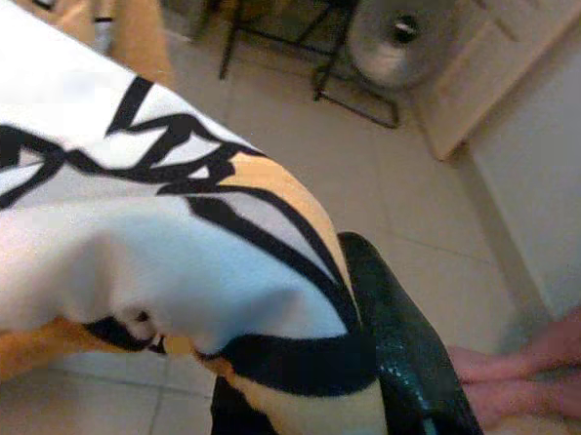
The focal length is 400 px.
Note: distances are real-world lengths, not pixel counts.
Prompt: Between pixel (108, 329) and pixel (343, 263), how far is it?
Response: Around 4.1 cm.

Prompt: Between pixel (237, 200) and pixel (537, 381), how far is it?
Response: Around 105.1 cm.

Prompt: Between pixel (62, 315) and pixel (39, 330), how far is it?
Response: Around 0.4 cm.

